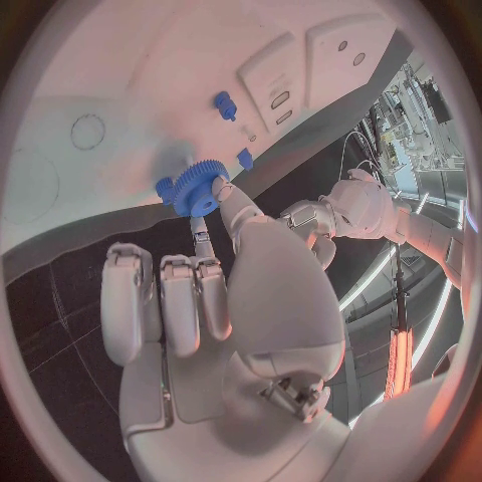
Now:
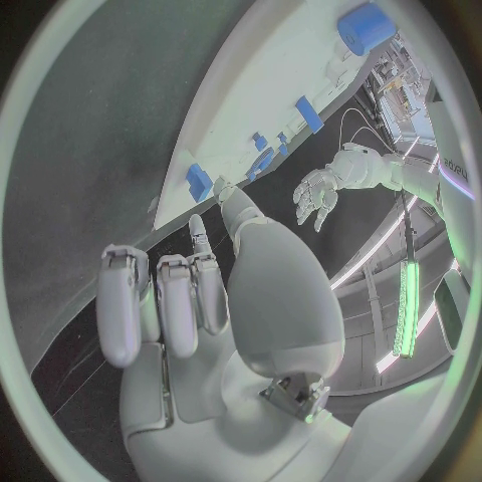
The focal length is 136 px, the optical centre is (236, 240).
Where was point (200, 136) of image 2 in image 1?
moved
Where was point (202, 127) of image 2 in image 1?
moved
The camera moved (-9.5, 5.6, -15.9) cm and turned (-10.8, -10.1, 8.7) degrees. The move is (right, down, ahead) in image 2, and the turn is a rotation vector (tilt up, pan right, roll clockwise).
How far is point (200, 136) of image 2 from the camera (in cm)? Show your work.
Match in image 1: it moved, so can't triangulate
Depth ~ 7.5 cm
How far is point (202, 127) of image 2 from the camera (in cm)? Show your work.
Match in image 1: it moved, so can't triangulate
Depth ~ 7.1 cm
